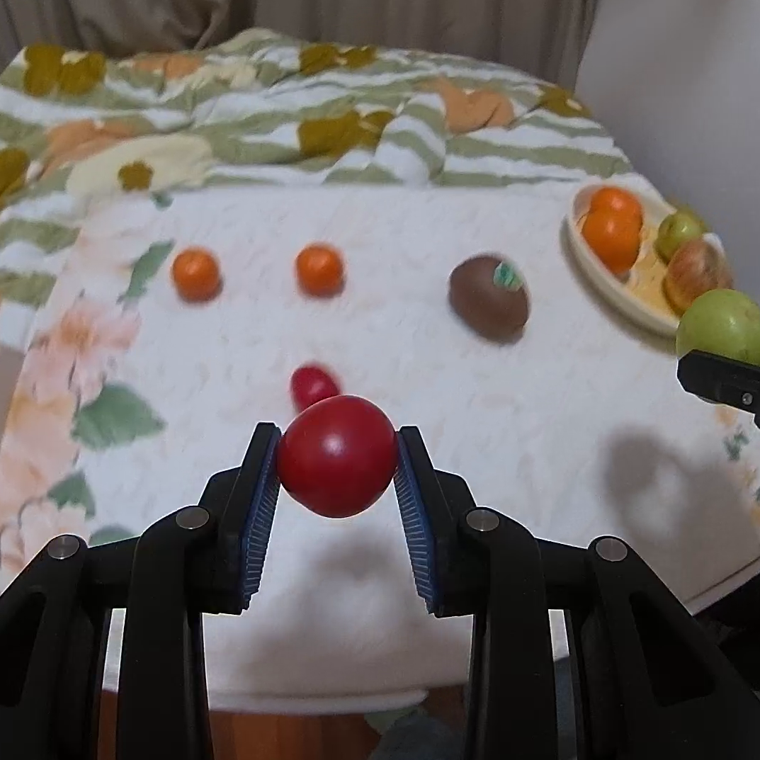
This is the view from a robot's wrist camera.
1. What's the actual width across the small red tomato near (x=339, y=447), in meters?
About 0.030 m across.
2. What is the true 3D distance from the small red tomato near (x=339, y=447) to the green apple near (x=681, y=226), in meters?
It's about 0.430 m.
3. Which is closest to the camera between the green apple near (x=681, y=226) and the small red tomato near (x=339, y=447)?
The small red tomato is the nearer one.
